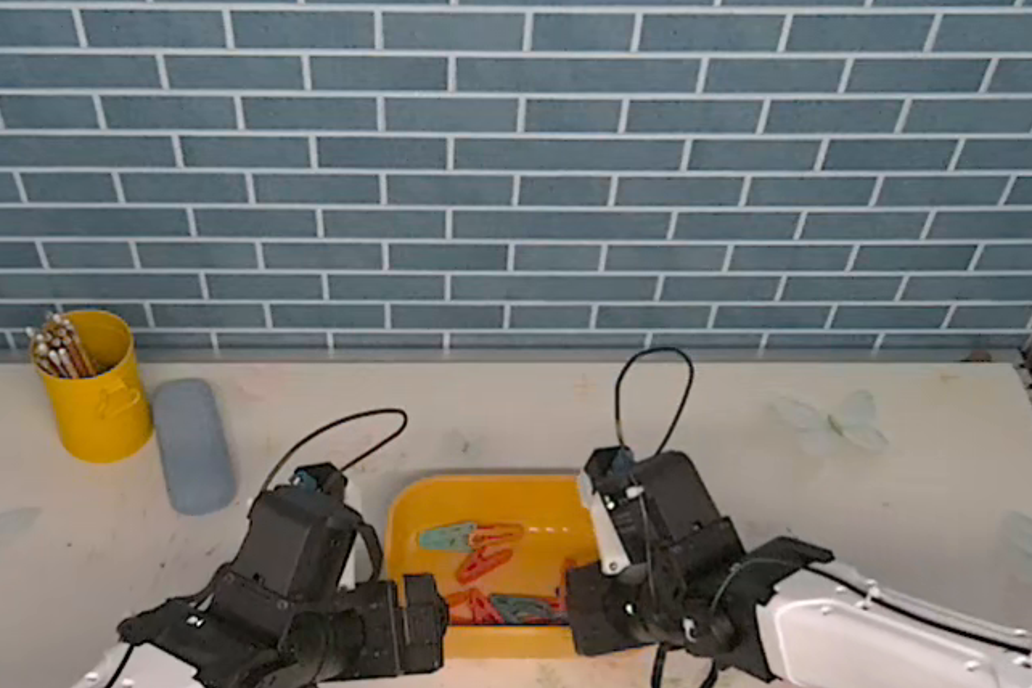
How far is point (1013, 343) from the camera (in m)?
1.270
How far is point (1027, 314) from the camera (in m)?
1.241
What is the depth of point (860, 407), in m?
1.210
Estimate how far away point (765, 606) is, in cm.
66.1
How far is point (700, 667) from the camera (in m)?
1.005
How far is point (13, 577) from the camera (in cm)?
106.6
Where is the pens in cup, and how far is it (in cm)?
(55, 348), 100.0 cm
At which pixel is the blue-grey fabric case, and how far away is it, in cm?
(195, 455), 112.0 cm
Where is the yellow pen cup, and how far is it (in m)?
(103, 413), 1.077 m
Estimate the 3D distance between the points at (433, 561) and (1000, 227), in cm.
63.9
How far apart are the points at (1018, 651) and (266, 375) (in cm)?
83.2
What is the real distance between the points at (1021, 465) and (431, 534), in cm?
58.7
